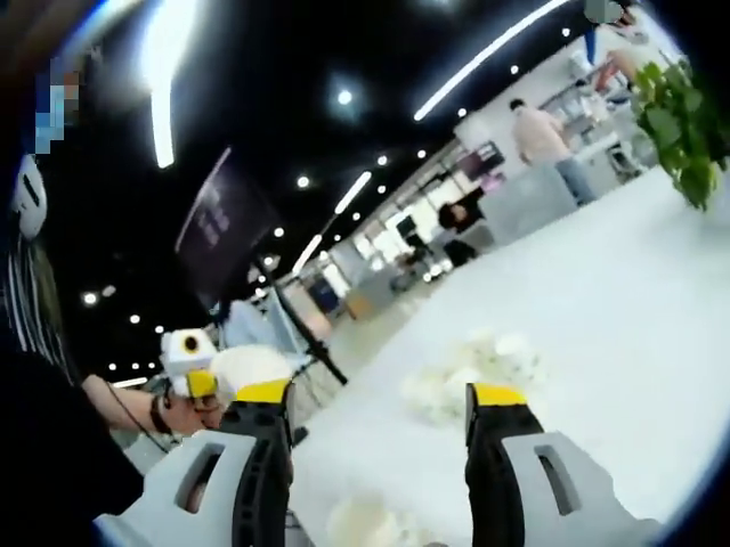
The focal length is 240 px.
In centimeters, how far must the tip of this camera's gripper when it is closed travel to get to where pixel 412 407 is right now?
37.0

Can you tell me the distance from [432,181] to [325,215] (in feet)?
8.51

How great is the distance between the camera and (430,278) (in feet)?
16.86

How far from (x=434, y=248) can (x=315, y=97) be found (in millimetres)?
3817

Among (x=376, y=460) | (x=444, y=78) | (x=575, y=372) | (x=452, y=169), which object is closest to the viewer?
(x=575, y=372)

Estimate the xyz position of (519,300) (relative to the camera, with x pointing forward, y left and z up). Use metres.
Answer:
(0.533, -0.355, -0.057)

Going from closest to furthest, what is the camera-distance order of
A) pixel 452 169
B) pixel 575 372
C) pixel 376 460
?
pixel 575 372 → pixel 376 460 → pixel 452 169

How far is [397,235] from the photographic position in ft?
17.46

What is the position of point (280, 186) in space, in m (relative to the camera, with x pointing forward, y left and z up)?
(3.265, 1.474, 1.379)

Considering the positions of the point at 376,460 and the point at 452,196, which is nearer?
the point at 376,460

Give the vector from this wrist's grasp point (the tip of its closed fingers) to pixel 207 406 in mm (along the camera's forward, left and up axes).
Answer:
(103, 240, -118)

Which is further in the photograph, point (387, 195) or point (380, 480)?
point (387, 195)

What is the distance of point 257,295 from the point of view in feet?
18.57

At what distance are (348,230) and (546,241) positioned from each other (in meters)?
4.94

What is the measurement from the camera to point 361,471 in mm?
318

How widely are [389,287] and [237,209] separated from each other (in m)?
4.76

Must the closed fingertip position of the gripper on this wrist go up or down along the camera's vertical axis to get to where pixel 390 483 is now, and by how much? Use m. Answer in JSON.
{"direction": "down", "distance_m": 0.249}

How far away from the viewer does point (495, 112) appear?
356.3 centimetres

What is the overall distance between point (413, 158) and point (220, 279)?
5108 mm

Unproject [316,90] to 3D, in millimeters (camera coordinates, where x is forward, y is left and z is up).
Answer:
(2073, 692, 2117)

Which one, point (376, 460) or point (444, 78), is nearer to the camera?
point (376, 460)

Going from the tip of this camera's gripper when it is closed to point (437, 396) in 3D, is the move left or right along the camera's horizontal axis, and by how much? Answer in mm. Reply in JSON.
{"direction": "right", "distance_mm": 80}

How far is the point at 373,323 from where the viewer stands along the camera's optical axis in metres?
4.93

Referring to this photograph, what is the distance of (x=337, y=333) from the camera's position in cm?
533.7

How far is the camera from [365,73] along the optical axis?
2167 millimetres

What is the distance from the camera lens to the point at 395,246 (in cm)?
533.9

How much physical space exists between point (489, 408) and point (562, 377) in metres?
0.29
